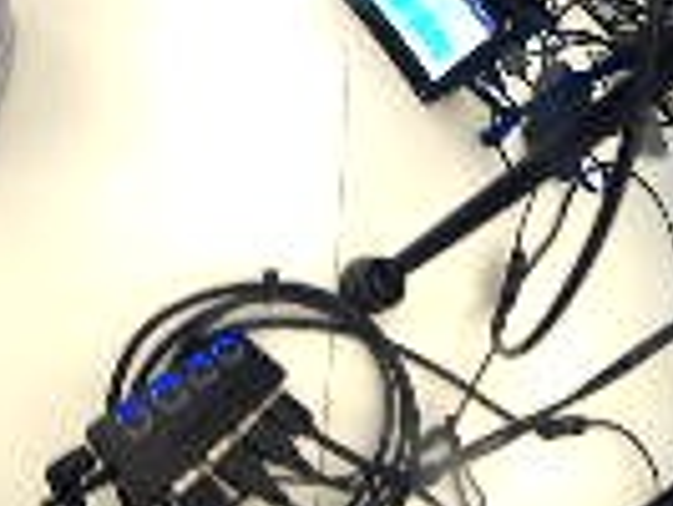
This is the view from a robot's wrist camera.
### Let me know the depth of the spot at column 356, row 442. Round it. Tell me briefly.
Around 20 centimeters.

### Which is more close to camera, the spot at column 159, row 154 or the spot at column 58, row 376? Tell me briefly.
The spot at column 58, row 376, I think.

### So how far is the spot at column 331, row 225 from the spot at column 159, row 255? Round it. Tell me briefly.
Roughly 10 centimeters.

### Compute the depth of the spot at column 159, row 255 in camera coordinates. Round it. Tell me briefly.
Roughly 19 centimeters from the viewpoint.

### closer one? the spot at column 255, row 321 / the spot at column 331, row 225
Tell me briefly.
The spot at column 255, row 321, I think.

### Quick one: depth of the spot at column 53, row 235? Round it. Tell me briefly.
17 centimeters, roughly.

